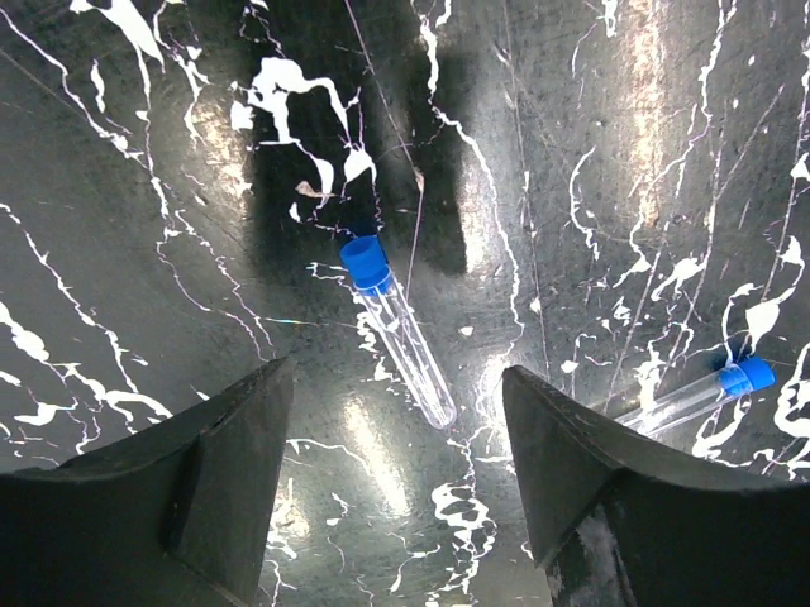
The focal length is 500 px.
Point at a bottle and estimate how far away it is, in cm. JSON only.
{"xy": [363, 258], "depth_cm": 15.0}
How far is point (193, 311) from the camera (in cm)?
16.7
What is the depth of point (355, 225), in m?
0.156
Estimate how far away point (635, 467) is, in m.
0.073
